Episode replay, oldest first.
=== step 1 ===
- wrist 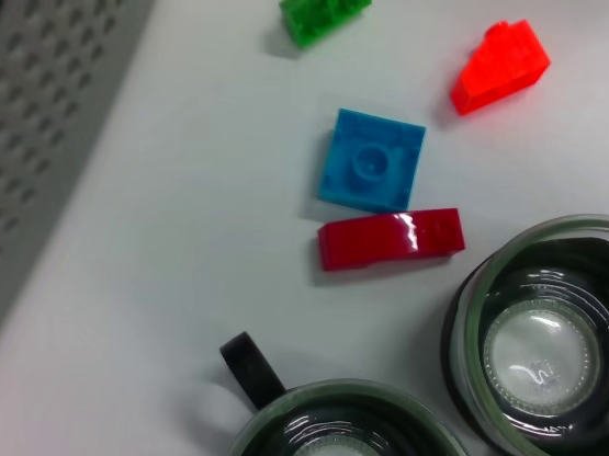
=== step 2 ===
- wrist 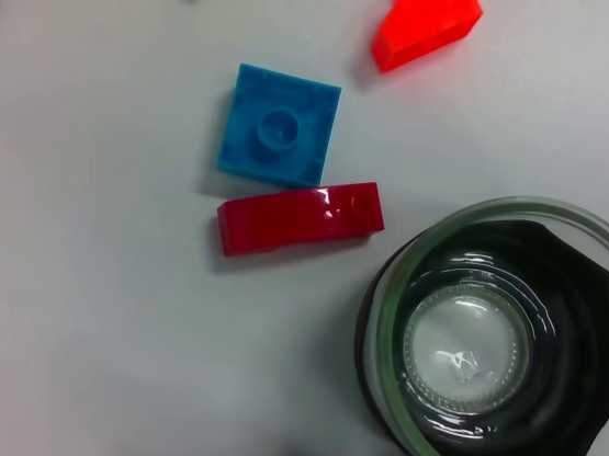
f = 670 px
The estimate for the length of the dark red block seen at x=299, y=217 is 0.050 m.
